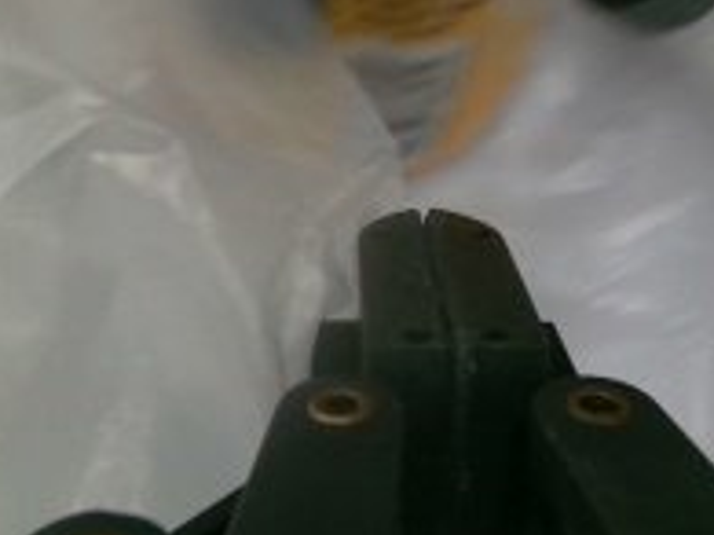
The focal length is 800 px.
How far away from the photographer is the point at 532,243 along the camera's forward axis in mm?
155

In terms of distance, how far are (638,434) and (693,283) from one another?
95 millimetres

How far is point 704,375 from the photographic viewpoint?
14.9cm

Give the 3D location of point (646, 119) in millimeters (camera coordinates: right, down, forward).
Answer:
(57, -29, 156)

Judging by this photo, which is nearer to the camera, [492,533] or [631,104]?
[492,533]

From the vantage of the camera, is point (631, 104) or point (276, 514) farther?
point (631, 104)

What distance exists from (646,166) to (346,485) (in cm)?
11.6

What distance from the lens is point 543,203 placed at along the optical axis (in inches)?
6.09

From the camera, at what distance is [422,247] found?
0.105 metres

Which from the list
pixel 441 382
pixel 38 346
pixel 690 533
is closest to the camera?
pixel 690 533

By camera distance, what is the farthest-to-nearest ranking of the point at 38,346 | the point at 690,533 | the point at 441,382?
the point at 38,346 > the point at 441,382 > the point at 690,533

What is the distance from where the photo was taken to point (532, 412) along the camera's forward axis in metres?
0.071

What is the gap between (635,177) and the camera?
0.155m

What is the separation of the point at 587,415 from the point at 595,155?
96 mm

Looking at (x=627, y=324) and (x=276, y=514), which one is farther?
(x=627, y=324)

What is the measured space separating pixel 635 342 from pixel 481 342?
8.2 cm

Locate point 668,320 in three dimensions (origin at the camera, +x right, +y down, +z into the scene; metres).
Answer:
(0.059, 0.010, 0.152)

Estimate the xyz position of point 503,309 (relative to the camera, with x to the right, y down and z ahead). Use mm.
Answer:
(16, 4, 85)

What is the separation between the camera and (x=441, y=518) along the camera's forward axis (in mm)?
79

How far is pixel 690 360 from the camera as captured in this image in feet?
0.491

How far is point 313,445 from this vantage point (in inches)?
2.62
